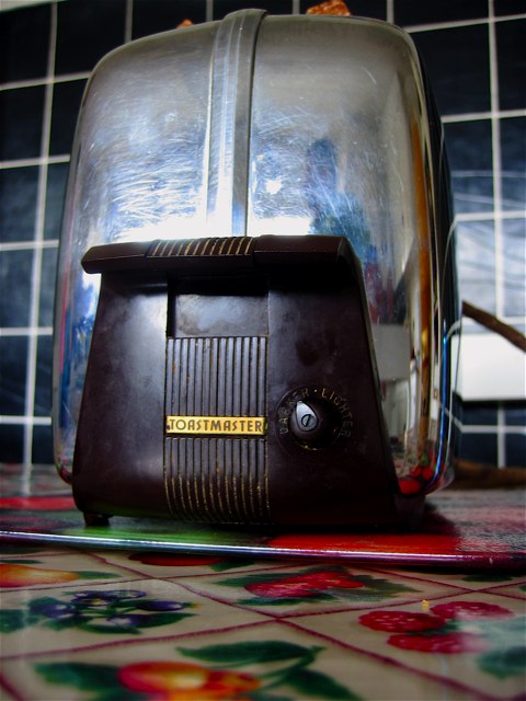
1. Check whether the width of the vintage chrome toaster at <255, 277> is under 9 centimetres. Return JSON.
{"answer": false}
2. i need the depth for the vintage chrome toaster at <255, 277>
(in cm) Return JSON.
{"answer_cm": 42.3}
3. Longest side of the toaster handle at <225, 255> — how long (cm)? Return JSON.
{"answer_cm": 9.9}
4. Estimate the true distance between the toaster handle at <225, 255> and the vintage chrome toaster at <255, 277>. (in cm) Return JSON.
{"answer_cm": 2.1}
